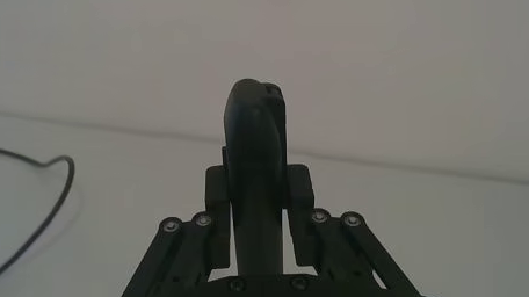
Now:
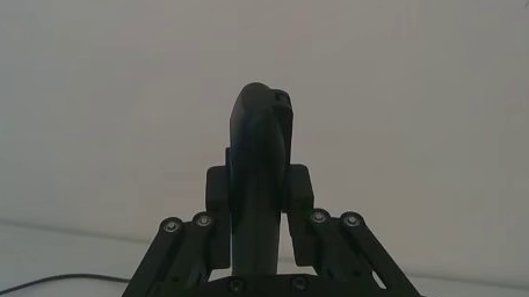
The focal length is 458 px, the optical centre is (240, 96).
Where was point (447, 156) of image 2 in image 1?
[404, 33]
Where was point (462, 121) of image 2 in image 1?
out of view
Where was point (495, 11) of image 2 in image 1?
out of view
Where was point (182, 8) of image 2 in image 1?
out of view
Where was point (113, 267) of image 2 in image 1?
[31, 141]
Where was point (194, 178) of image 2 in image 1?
[130, 48]
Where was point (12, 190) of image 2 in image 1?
out of view
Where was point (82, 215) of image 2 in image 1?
out of view
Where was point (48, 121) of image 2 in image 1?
out of view
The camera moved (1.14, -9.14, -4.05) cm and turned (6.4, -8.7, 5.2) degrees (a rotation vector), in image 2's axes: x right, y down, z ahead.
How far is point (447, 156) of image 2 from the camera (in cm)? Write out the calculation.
Match in image 1: (404, 33)
Lens distortion: small
Without the rotation = (404, 33) rotated by (-6.4, 8.7, -5.2) degrees = (481, 63)
Disparity in y = 63 - 156 = -93 px
Pixels from centre = 63 - 96 = -33 px
Depth = (focal length × move down - pixels from centre × move ahead) / disparity = (458 × (-9.14) - (-33) × (-4.05)) / (-93) = (-4186.12 - 133.65) / (-93) = -4319.77 / (-93) = 46.4 cm
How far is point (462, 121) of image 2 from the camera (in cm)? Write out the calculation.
Match in image 1: out of view, so can't triangulate
Estimated depth ≈ 44.4 cm
